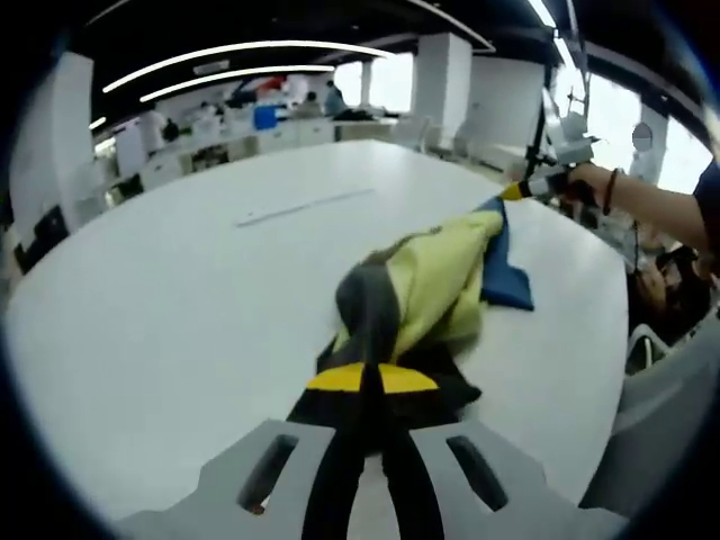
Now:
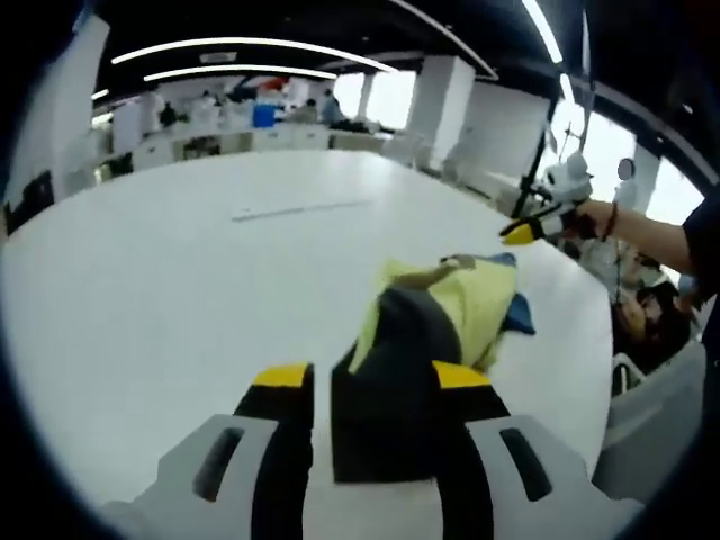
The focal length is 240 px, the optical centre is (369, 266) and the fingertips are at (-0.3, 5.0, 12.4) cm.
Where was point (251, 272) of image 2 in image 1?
[256, 273]
